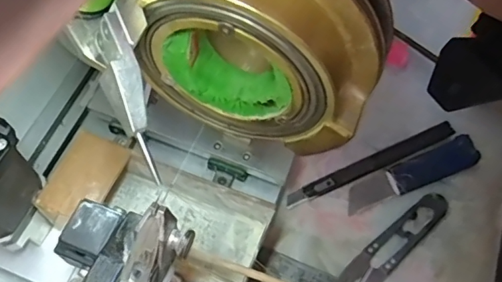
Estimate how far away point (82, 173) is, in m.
0.268
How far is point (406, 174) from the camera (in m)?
0.337
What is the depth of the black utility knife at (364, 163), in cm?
34.4
